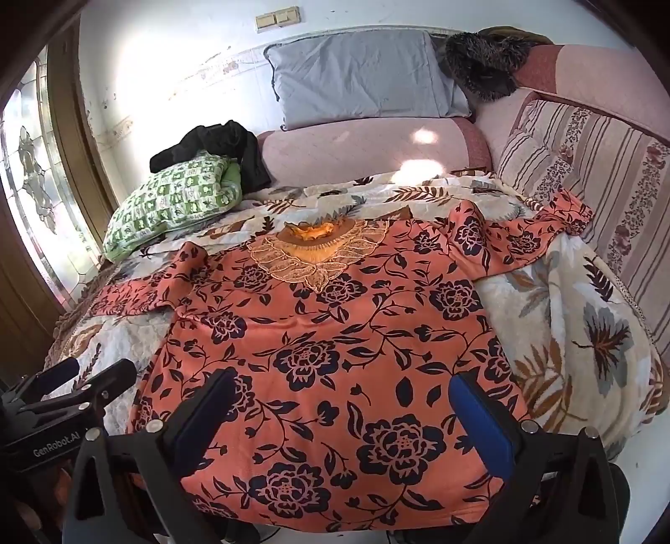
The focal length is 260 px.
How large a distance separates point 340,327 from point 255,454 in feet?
0.59

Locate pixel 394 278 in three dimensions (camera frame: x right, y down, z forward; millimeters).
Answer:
(80, -24, 373)

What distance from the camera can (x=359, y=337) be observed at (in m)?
0.30

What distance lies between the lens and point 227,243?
54.9 cm

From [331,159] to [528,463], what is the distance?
29.84 inches

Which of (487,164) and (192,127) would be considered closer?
(487,164)

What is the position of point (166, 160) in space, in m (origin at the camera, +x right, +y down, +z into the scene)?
(-0.550, -0.425, 0.593)

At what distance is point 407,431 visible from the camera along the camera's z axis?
0.21 meters

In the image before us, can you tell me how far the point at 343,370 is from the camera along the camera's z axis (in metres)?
0.26

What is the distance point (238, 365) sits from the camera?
28.5 cm

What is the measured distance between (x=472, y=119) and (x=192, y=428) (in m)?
1.07

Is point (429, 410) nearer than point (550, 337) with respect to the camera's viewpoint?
Yes

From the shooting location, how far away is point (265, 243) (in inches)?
20.14

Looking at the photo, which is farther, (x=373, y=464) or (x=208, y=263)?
(x=208, y=263)

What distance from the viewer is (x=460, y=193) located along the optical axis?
1.869 feet

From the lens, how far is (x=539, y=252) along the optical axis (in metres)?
0.35

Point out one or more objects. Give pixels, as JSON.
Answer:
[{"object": "striped cushion", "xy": [595, 168]}]

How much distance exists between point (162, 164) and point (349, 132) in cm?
59.8
